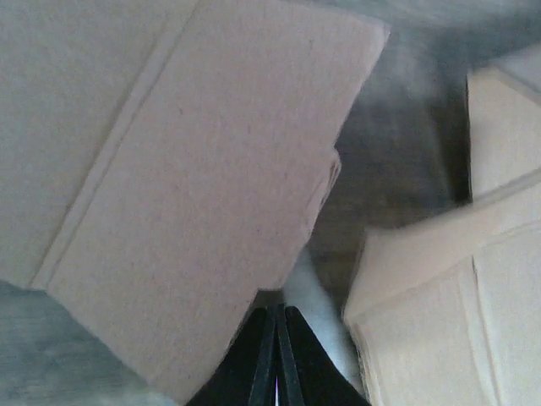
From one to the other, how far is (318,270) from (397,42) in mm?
69

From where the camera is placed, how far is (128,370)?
3.64 inches

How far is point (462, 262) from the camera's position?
0.337 ft

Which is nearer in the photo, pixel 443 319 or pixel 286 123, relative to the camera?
pixel 286 123

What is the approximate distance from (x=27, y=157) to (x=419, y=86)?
10.5 centimetres

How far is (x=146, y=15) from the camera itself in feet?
0.256

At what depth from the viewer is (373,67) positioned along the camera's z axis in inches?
3.62

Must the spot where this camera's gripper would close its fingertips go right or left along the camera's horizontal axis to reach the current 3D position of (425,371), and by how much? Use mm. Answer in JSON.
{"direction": "right", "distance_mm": 48}

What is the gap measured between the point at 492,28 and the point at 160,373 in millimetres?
133

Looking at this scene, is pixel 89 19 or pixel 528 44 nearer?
pixel 89 19

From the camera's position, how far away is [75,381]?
9.1cm

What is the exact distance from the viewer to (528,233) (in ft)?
0.353

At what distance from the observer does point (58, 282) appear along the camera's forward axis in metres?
0.080

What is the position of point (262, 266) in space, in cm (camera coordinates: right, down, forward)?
(-0.3, 1.5, 8.3)

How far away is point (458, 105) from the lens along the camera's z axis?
9.8cm

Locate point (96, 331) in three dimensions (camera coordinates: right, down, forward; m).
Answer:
(-0.044, 0.031, 0.082)

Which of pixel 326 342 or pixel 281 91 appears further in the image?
pixel 326 342

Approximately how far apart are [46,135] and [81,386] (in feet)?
0.224

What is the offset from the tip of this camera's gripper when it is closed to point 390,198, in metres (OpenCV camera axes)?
(0.034, -0.037, 0.003)

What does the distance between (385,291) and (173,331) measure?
5.6cm

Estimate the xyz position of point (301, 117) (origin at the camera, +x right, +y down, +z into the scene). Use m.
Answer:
(0.007, -0.021, 0.080)

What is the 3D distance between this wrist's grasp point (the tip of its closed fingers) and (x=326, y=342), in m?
0.018

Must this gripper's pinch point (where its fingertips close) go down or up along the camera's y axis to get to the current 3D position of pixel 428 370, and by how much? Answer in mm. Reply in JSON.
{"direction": "down", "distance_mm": 18}

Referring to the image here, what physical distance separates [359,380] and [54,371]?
0.291 ft

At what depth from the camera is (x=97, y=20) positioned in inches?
3.02
